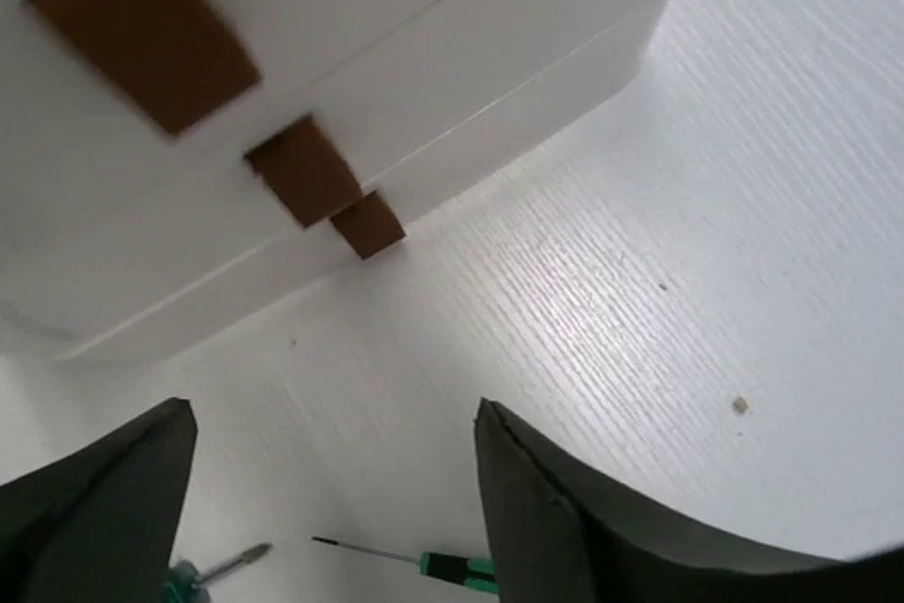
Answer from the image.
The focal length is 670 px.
the knobs near (303, 170)/the thin screwdriver near (413, 561) closer to jaws	The knobs
